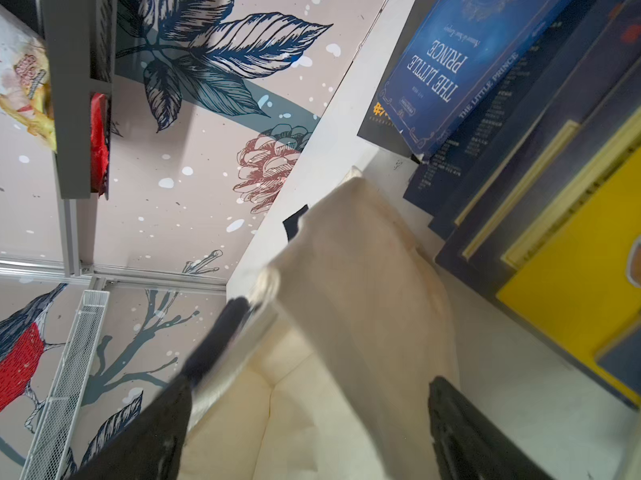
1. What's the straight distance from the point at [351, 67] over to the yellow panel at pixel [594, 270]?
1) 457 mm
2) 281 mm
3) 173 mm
1)
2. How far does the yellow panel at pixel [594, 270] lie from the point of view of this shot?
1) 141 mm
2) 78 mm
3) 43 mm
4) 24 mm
1)
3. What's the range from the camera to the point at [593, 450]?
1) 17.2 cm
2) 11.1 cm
1)
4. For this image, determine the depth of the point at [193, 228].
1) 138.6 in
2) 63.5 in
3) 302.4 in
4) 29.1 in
4)
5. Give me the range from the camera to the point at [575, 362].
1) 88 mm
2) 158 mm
2)
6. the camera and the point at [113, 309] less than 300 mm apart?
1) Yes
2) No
2)
